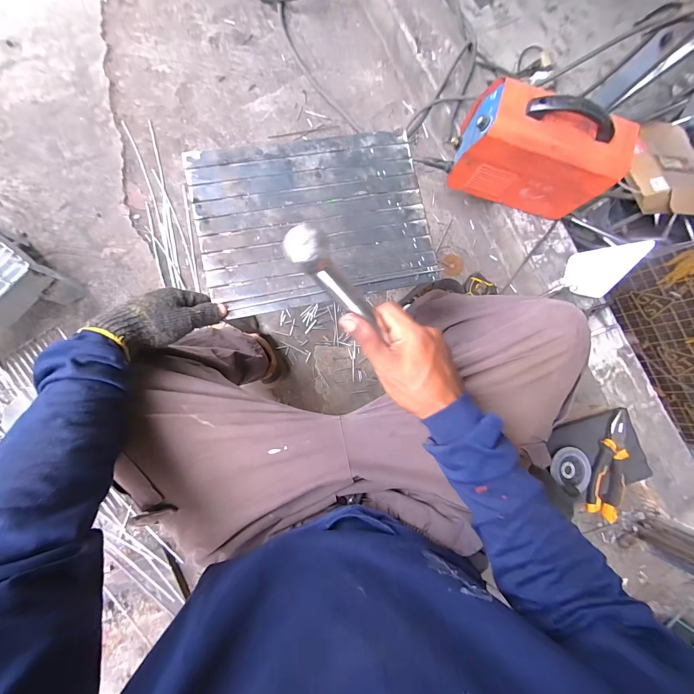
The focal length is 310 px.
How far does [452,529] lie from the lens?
380mm

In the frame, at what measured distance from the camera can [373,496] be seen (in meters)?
0.41

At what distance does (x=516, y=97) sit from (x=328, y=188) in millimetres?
473

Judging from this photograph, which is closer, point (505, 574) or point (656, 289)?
point (505, 574)

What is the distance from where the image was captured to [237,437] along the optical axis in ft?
1.23

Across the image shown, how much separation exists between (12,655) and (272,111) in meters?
1.10

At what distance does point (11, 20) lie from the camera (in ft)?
2.71

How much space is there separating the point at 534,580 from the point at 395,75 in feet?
3.94

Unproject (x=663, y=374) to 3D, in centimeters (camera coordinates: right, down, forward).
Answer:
(90.5, 7.9, 87.6)

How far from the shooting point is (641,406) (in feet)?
2.72

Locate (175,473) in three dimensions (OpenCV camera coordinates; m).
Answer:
(-0.198, 0.146, 0.354)

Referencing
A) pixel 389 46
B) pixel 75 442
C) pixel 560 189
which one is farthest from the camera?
pixel 389 46

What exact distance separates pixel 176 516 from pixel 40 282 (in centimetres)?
65.2

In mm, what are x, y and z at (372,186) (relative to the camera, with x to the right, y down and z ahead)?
(40, -251, 478)

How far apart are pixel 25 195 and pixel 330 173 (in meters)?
0.89

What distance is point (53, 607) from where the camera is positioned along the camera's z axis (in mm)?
193

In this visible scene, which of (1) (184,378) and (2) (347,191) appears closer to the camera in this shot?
(1) (184,378)

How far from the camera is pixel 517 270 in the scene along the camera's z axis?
86.1 centimetres

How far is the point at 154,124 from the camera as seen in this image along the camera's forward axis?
845 millimetres

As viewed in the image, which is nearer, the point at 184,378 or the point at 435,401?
the point at 435,401

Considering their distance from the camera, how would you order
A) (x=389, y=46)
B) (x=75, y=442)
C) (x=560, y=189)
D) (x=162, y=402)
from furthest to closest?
(x=389, y=46) → (x=560, y=189) → (x=162, y=402) → (x=75, y=442)

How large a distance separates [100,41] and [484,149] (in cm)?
108.3

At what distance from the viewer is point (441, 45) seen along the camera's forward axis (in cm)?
83.4
